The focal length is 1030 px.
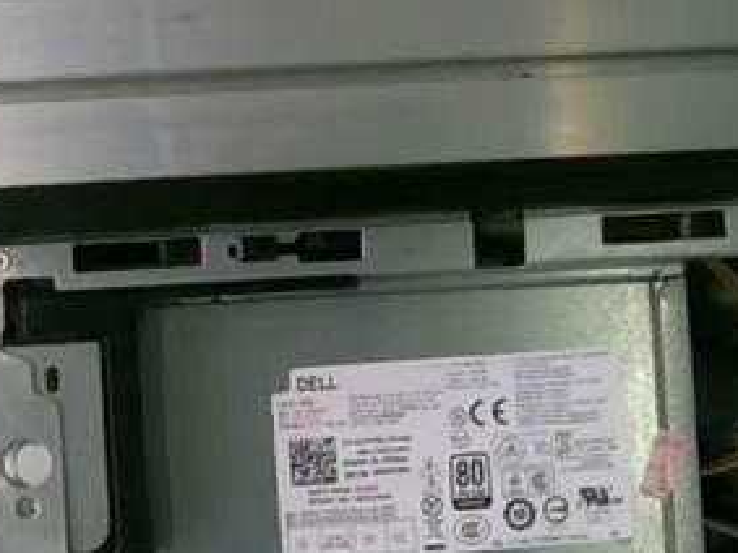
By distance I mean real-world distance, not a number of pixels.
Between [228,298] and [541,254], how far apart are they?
0.07 m

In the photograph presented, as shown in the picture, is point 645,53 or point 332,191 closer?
point 332,191

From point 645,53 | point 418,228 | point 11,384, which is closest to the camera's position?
point 11,384

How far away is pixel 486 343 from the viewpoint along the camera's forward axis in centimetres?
23.2

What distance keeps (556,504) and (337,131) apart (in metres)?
0.20

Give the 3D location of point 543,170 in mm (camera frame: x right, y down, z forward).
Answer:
(36, -22, 226)

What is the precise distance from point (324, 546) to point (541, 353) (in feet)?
0.21

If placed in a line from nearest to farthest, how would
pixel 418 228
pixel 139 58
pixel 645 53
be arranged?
pixel 418 228 < pixel 139 58 < pixel 645 53

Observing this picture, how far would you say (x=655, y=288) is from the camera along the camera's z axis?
240 mm

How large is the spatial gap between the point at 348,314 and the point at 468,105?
0.643 ft

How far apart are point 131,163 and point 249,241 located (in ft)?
0.59

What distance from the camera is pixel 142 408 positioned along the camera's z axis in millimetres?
207

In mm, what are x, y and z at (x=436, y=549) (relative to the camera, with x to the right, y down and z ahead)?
(14, 59, 226)

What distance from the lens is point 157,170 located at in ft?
1.25

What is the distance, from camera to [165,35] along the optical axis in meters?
0.39

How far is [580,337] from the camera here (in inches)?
9.27

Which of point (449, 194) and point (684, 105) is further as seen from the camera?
point (684, 105)

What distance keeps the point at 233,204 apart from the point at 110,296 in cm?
3.2

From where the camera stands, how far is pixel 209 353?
22.0 cm

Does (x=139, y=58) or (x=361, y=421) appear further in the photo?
(x=139, y=58)

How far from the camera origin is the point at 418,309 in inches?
9.04

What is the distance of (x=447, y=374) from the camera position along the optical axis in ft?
0.75

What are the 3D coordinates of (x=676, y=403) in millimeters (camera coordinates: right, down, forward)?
(67, 28, 238)
